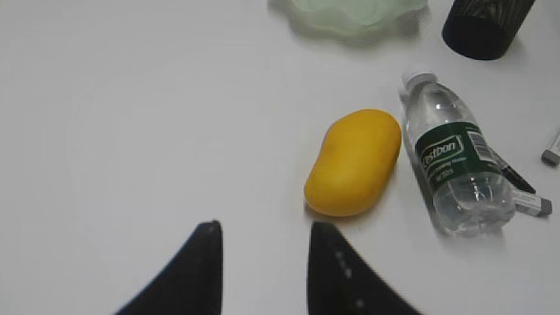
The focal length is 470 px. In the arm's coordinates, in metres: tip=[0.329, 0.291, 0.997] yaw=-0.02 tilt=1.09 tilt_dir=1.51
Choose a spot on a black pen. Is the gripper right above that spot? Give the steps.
Black pen: at (512, 173)
Going straight down, the gripper lands: below the image
Gap right in the image: about 0.253 m
Gap up in the image: about 0.210 m
Image right, in the arm's axes = (cos(yaw), sin(yaw)) = (cos(-0.02), sin(-0.02)) = (1.000, -0.020)
Image up, in the arm's axes = (-sin(yaw), cos(yaw)) = (0.020, 1.000)
Move = gap right * image right + gap up * image up = 0.253 * (1.000, -0.020) + 0.210 * (0.020, 1.000) = (0.257, 0.205) m
Goal = tip + move = (0.329, 0.291) + (0.257, 0.205) = (0.586, 0.496) m
Distance to move = sqrt(0.257^2 + 0.205^2) = 0.329 m
Lined up (within 0.02 m)? 0.329 >= 0.02, so no
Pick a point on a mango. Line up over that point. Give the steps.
Mango: at (351, 173)
Going straight down, the gripper lands: below the image
Gap right in the image: about 0.089 m
Gap up in the image: about 0.172 m
Image right, in the arm's axes = (cos(yaw), sin(yaw)) = (cos(-0.02), sin(-0.02)) = (1.000, -0.020)
Image up, in the arm's axes = (-sin(yaw), cos(yaw)) = (0.020, 1.000)
Move = gap right * image right + gap up * image up = 0.089 * (1.000, -0.020) + 0.172 * (0.020, 1.000) = (0.092, 0.170) m
Goal = tip + move = (0.329, 0.291) + (0.092, 0.170) = (0.421, 0.461) m
Distance to move = sqrt(0.092^2 + 0.170^2) = 0.193 m
Lined up already (within 0.02 m)? 0.193 >= 0.02, so no
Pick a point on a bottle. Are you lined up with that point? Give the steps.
Bottle: at (474, 204)
Going straight down, the gripper lands: below the image
Gap right in the image: about 0.181 m
Gap up in the image: about 0.148 m
Image right, in the arm's axes = (cos(yaw), sin(yaw)) = (cos(-0.02), sin(-0.02)) = (1.000, -0.020)
Image up, in the arm's axes = (-sin(yaw), cos(yaw)) = (0.020, 1.000)
Move = gap right * image right + gap up * image up = 0.181 * (1.000, -0.020) + 0.148 * (0.020, 1.000) = (0.184, 0.144) m
Goal = tip + move = (0.329, 0.291) + (0.184, 0.144) = (0.513, 0.435) m
Distance to move = sqrt(0.184^2 + 0.144^2) = 0.234 m
Lined up (within 0.02 m)? 0.234 >= 0.02, so no
